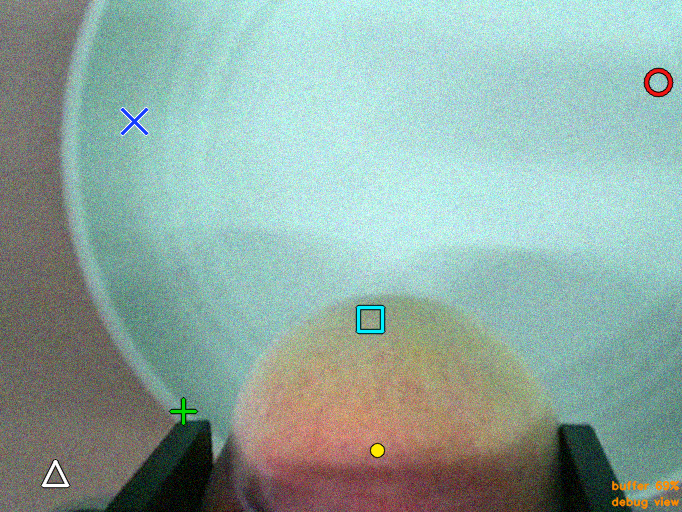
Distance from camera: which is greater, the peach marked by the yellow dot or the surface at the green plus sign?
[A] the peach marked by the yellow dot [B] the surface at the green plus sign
B
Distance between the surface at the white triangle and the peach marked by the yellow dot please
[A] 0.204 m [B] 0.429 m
A
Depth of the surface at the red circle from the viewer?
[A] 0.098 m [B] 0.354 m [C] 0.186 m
C
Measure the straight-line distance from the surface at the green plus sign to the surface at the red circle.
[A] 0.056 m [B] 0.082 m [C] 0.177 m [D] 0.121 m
C
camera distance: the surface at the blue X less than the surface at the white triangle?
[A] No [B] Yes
B
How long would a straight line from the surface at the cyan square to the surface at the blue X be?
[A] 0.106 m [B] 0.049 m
A
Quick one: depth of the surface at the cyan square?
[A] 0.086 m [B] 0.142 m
B
